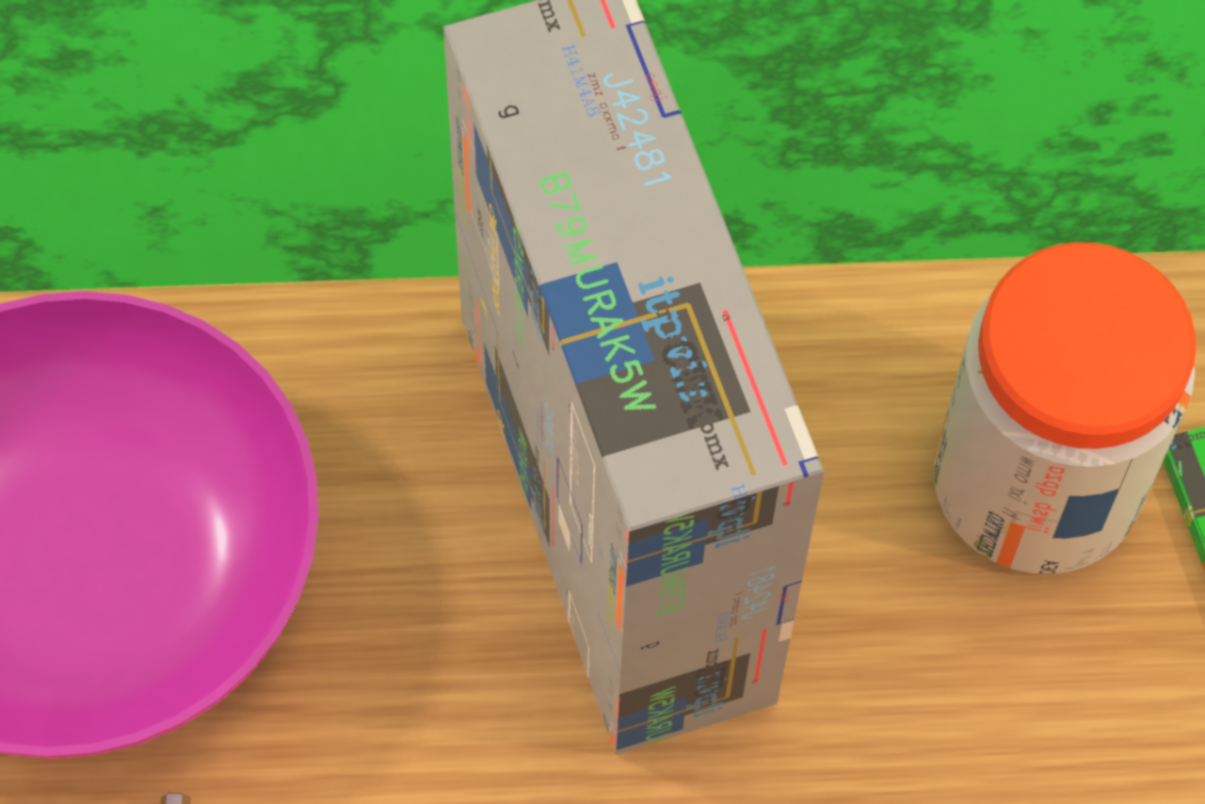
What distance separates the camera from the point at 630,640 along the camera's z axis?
0.92 meters

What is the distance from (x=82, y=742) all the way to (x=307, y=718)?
0.08 metres

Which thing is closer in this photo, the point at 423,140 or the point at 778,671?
the point at 778,671

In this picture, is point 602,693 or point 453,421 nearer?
point 602,693

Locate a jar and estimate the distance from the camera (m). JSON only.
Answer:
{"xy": [1064, 407], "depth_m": 0.947}

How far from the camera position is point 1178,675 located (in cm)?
103.5

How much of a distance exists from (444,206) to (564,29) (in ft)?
1.93

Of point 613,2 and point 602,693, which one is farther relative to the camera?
point 602,693

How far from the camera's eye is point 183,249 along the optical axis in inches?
59.86

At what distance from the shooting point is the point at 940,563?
1.05 meters

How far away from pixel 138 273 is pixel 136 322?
50.1 centimetres

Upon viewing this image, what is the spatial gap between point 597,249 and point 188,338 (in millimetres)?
220

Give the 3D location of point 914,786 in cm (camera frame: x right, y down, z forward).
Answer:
(10.4, 12.9, 101.7)

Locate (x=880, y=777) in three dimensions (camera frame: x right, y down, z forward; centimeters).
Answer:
(9.3, 12.6, 101.9)

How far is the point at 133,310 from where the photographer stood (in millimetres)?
1043

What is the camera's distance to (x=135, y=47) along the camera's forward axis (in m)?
1.35

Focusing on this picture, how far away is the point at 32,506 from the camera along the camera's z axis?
105.1 cm

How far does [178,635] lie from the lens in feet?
3.38
